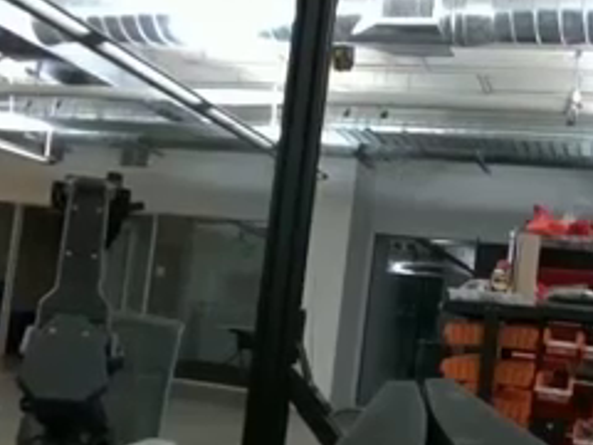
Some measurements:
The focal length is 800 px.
In this image, the depth of pixel (544, 414) is roughly 2.4 metres.
In this image, the depth of pixel (228, 302) is roughly 5.7 metres.
In this image, the depth of pixel (270, 312) is roughly 0.8 metres.
In this image, the depth of pixel (235, 226) is roughly 5.7 metres.
In this image, the depth of pixel (473, 362) is roughly 2.7 metres.
